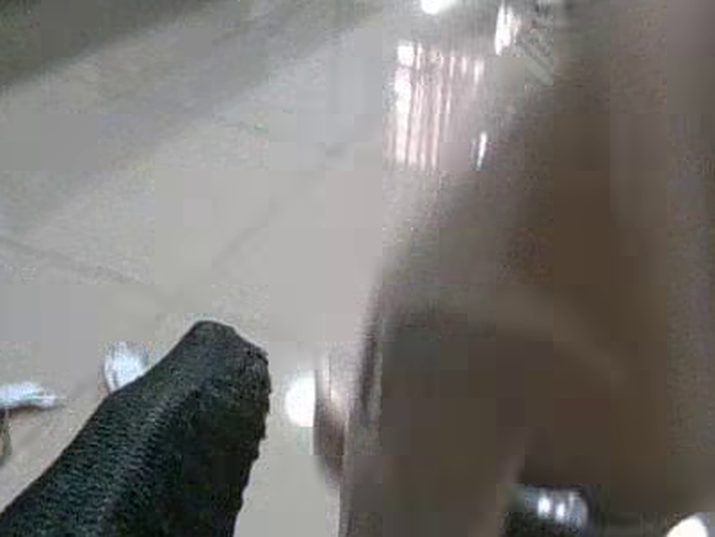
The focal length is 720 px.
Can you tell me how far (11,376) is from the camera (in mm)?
988

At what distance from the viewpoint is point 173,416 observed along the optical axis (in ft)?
0.247

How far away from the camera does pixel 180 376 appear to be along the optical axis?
0.085 meters

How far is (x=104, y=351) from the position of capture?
101.6cm

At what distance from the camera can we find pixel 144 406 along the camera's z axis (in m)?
0.076

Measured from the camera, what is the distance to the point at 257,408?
0.094 metres

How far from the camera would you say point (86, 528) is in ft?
0.204

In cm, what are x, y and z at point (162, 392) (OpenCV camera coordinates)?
(-2.1, 1.3, 8.0)

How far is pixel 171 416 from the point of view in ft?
0.246

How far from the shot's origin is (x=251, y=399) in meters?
0.093
